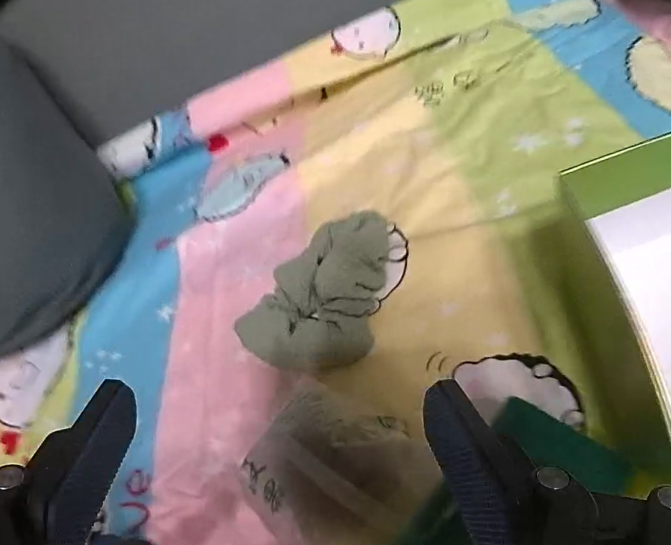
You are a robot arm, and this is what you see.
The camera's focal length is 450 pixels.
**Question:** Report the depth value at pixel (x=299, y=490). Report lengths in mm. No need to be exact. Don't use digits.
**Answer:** One hundred fifty-six millimetres

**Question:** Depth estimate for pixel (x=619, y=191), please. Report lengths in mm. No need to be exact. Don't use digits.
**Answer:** One hundred sixty-six millimetres

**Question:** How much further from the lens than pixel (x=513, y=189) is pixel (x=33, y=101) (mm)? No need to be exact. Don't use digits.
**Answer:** One hundred six millimetres

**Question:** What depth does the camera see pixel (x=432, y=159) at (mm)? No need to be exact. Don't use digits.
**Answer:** Three hundred twelve millimetres

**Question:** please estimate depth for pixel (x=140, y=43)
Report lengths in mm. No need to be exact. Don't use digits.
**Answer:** Four hundred twenty-six millimetres

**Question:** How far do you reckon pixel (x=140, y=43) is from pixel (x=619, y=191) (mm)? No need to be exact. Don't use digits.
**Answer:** Four hundred seventy-nine millimetres

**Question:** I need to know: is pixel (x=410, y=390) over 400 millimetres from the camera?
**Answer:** Nope

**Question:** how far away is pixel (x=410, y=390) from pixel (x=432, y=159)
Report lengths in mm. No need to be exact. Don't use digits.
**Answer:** One hundred sixty-nine millimetres

